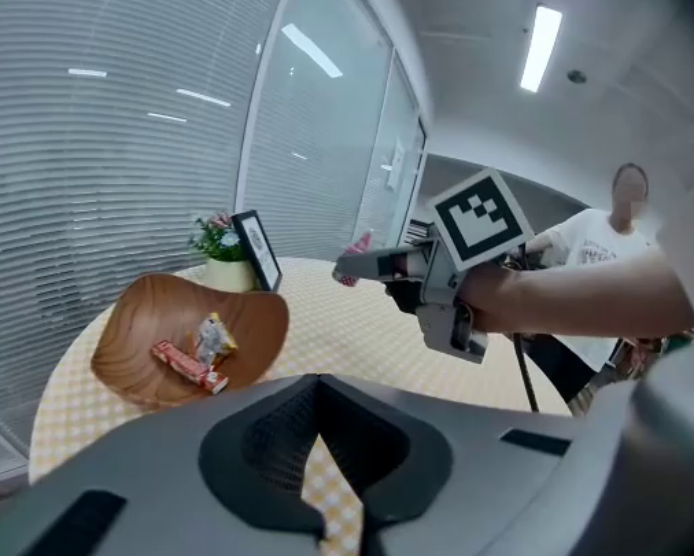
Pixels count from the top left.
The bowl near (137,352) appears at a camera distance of 175 mm.
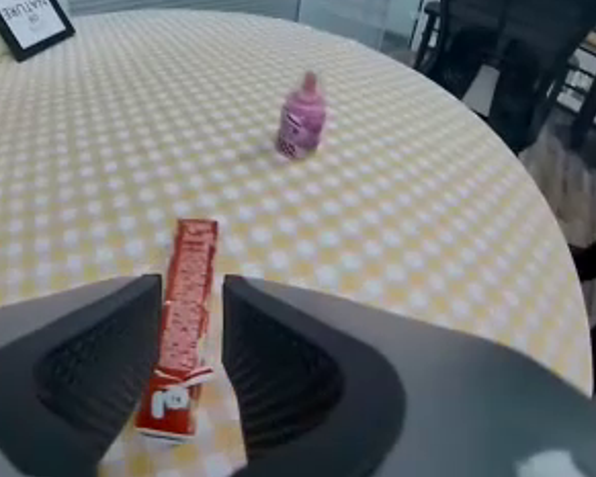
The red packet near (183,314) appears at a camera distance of 154 mm.
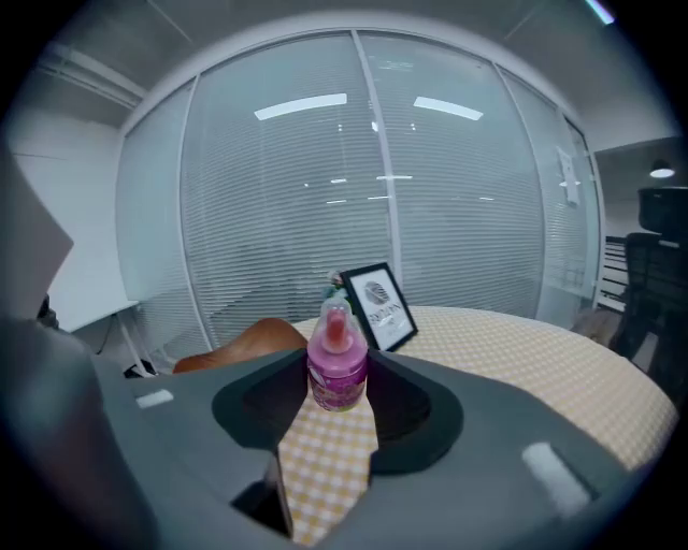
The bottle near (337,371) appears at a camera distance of 82 mm.
